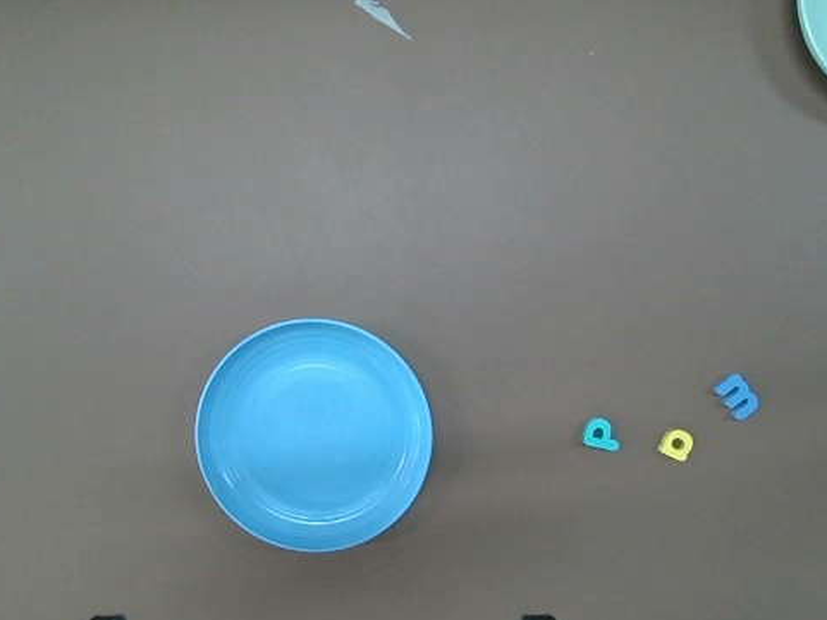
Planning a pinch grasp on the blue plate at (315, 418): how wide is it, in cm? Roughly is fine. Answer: roughly 20 centimeters
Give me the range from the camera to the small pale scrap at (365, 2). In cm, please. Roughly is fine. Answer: roughly 54 centimeters
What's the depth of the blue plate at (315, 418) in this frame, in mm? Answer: roughly 573 millimeters
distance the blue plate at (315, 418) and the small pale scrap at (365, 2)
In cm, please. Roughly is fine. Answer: roughly 35 centimeters
